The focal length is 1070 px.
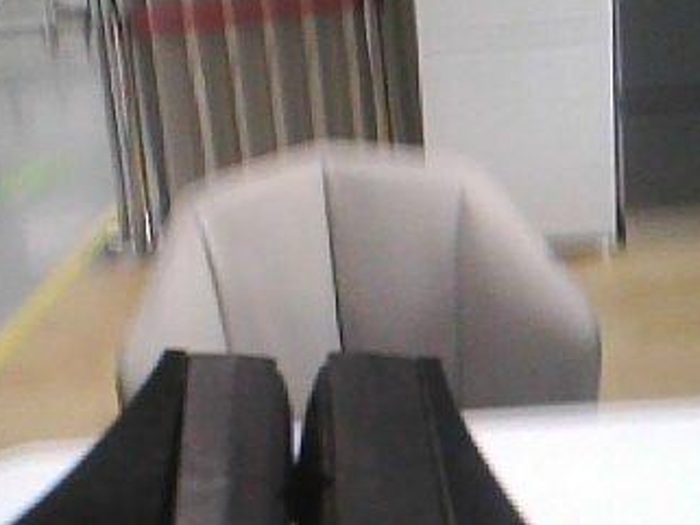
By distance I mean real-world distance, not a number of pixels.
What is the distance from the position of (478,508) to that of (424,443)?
0.034ft

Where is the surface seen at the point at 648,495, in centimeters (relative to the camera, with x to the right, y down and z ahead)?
(21.6, 16.8, 80.6)

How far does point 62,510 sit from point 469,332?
1108mm

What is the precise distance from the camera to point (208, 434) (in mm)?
98

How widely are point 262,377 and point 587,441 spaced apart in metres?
0.813

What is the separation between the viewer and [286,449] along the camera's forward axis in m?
0.099

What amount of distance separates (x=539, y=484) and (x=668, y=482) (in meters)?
0.093

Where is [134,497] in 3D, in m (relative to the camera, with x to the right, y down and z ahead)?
(-0.017, 0.019, 0.085)

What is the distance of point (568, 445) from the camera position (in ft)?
2.892

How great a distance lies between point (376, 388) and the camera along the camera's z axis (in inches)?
4.23

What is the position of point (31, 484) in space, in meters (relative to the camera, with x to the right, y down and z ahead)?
(-0.257, 0.179, 0.868)

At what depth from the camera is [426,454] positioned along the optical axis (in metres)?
0.096

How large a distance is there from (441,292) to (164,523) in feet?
3.645

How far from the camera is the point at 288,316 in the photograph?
3.952 ft

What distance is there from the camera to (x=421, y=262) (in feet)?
3.915

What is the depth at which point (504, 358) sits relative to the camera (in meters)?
1.158

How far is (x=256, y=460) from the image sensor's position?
0.095 m

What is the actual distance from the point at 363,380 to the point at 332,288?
111.9 centimetres
